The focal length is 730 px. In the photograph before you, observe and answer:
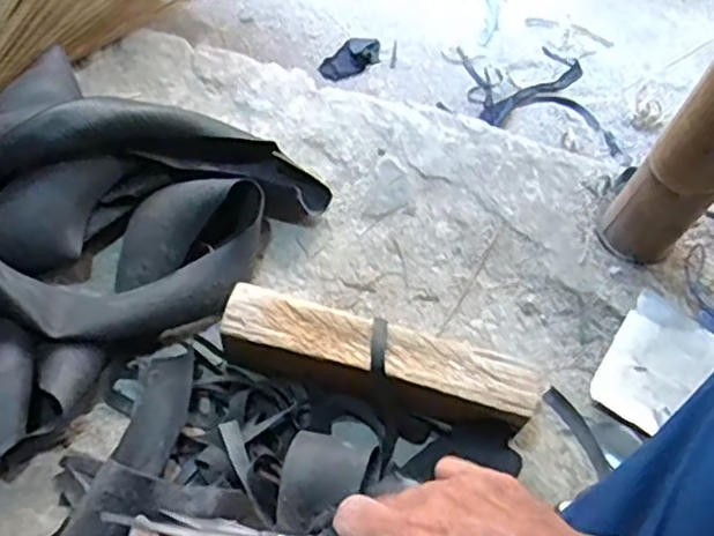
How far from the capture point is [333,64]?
1.452 m

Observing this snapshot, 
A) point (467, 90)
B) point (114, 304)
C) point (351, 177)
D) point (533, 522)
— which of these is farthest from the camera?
point (467, 90)

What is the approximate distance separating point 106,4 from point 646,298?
770 millimetres

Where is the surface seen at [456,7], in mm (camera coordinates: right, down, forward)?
(220, -573, 1601)

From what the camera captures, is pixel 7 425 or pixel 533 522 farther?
pixel 7 425

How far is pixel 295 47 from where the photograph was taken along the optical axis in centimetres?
147.2

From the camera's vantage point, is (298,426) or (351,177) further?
(351,177)

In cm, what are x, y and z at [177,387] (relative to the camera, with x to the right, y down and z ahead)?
(-17.8, 11.8, 72.1)

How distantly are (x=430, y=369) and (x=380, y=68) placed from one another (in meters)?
0.923

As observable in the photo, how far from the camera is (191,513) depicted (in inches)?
14.16

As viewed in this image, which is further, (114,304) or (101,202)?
(101,202)

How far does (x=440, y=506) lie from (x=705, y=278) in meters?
0.615

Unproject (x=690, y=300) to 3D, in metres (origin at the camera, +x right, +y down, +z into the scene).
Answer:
(0.378, 0.037, 0.824)

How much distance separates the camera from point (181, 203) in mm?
792

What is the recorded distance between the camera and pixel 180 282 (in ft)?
2.463

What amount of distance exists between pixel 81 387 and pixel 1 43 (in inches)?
17.63

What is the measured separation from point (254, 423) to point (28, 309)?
244mm

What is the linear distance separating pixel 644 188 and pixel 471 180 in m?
0.213

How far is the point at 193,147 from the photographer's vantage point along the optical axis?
829mm

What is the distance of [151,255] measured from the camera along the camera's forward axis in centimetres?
78.0

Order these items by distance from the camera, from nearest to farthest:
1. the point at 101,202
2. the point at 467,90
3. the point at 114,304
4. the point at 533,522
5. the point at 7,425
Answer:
the point at 533,522 → the point at 7,425 → the point at 114,304 → the point at 101,202 → the point at 467,90

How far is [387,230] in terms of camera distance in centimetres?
86.2

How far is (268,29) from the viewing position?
4.960ft
